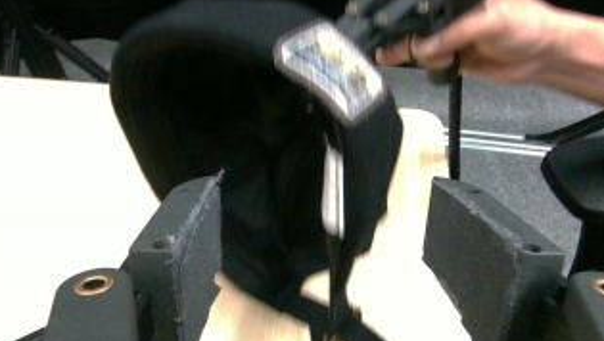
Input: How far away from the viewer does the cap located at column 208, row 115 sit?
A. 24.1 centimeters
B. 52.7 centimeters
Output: A. 24.1 centimeters
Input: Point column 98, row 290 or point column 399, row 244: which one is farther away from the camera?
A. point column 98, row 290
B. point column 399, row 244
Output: B. point column 399, row 244
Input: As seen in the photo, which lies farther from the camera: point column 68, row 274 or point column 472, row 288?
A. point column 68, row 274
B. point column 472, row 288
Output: A. point column 68, row 274
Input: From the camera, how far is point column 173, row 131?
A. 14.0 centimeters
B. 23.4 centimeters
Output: B. 23.4 centimeters
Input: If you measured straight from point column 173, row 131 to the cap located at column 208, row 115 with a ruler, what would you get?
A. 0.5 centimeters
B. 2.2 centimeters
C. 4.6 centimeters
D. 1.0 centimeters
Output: B. 2.2 centimeters
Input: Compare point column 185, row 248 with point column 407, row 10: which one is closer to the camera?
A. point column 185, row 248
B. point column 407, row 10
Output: A. point column 185, row 248
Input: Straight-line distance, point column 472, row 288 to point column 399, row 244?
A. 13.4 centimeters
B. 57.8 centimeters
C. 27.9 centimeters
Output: C. 27.9 centimeters
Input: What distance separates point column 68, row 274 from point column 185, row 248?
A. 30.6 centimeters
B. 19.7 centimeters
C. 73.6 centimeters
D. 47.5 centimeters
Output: A. 30.6 centimeters
